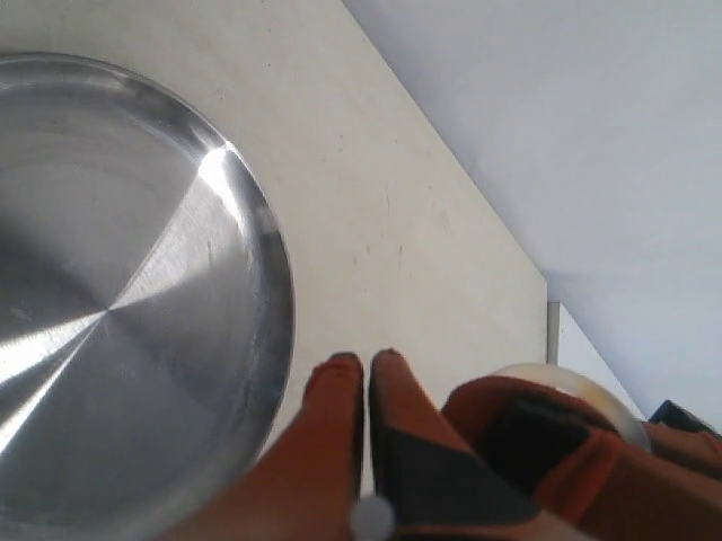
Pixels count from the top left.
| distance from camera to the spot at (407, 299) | 22.2 inches |
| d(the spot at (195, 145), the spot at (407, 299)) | 11.3 inches |
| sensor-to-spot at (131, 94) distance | 12.4 inches |
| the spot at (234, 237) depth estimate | 14.9 inches |
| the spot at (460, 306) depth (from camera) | 26.3 inches |
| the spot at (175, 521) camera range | 12.3 inches |
